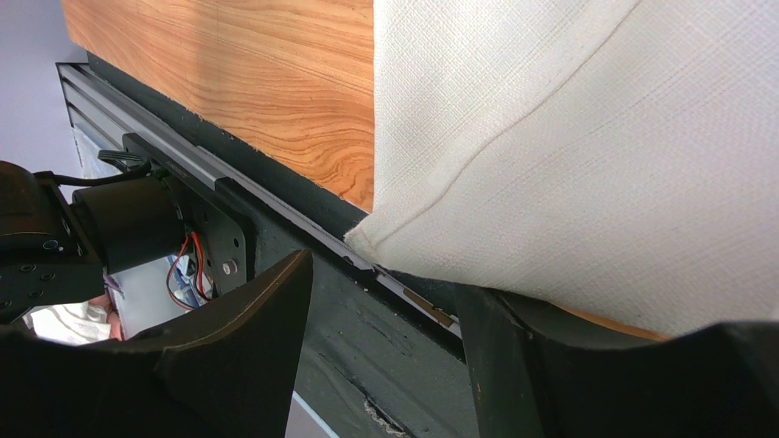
Input: So is the cloth at pixel (577,189) left of the fingers, or right of them?
Output: Right.
